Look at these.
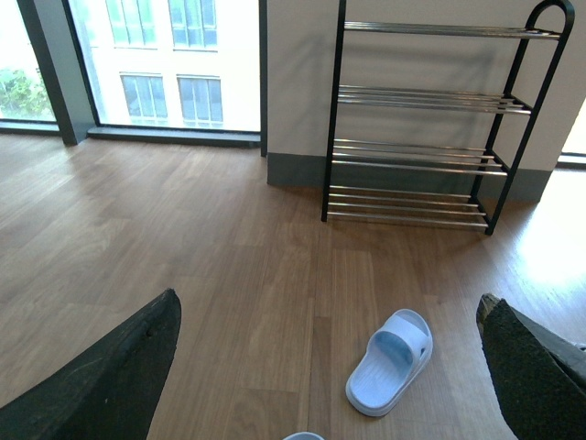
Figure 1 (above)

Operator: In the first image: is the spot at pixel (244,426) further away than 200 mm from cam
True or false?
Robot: true
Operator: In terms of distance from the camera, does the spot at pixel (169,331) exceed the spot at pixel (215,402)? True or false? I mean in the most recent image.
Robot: false
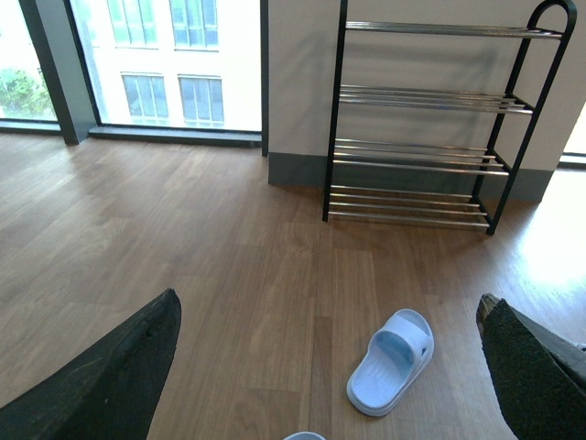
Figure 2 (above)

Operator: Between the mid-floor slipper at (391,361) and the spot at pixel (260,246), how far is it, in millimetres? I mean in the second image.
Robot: around 459 mm
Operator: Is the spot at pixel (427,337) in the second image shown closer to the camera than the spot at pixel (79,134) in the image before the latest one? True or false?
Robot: true
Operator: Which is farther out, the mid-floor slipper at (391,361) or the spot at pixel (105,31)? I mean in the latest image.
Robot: the spot at pixel (105,31)
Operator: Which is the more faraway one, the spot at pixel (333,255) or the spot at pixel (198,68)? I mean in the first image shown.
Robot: the spot at pixel (198,68)
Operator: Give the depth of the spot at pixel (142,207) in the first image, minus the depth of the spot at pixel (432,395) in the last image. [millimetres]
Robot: 525 mm
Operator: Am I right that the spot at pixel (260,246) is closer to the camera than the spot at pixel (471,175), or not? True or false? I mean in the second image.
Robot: true
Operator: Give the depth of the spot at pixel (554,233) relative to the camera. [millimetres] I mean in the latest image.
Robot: around 1023 mm
